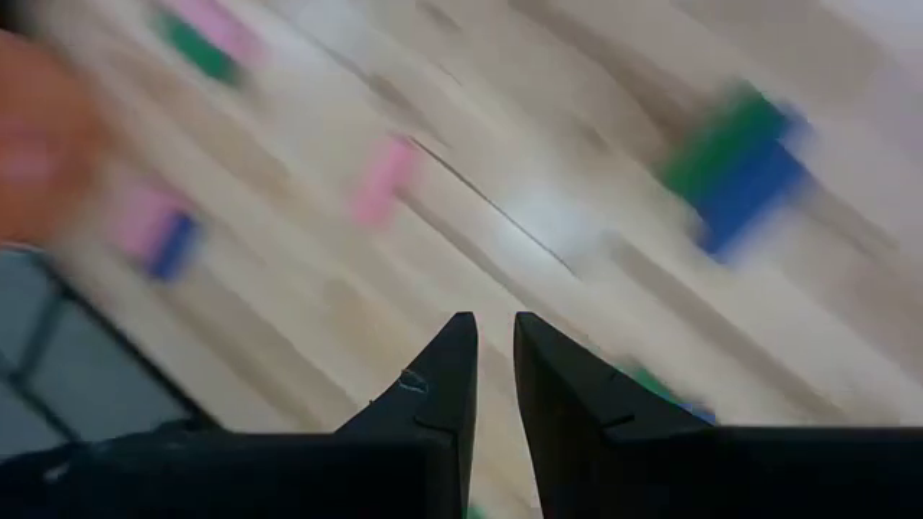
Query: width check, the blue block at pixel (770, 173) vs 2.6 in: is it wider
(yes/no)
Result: No
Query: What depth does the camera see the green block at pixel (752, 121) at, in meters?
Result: Its depth is about 0.293 m.
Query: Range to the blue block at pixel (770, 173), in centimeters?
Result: Estimated at 29.5 cm.
